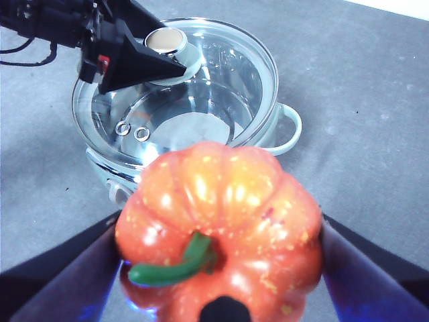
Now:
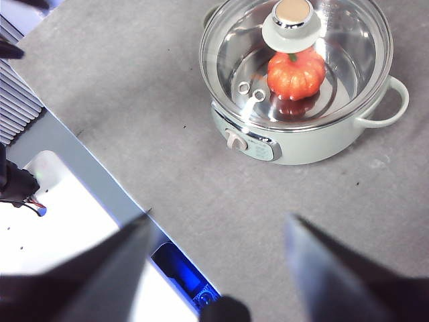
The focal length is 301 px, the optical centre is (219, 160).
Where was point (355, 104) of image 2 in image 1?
[249, 132]
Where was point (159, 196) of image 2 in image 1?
hidden
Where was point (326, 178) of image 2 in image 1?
hidden
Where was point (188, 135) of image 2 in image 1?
[72, 198]
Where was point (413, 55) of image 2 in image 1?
[304, 94]
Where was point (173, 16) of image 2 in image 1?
[58, 73]
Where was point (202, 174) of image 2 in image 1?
hidden
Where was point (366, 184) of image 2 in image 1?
hidden
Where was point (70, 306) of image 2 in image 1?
on the gripper
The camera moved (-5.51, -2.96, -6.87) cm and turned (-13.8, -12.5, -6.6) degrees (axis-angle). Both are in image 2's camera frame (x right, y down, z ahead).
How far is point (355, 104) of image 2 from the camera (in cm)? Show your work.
Match in image 1: (249, 132)
Lens distortion: small
With the camera's turn undone = (249, 132) rotated by (13.8, 12.5, 6.6) degrees = (330, 60)
Parallax in y = 60 - 104 = -44 px
Pixels from centre = 60 - 160 = -100 px
Depth = (focal length × move down - pixels from centre × move ahead) / parallax = (301 × (-2.96) - (-100) × (-6.87)) / (-44) = (-890.96 - 687) / (-44) = -1577.96 / (-44) = 35.9 cm
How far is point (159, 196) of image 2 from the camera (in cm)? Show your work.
Match in image 1: hidden, so can't triangulate
Estimated depth ≈ 50.6 cm
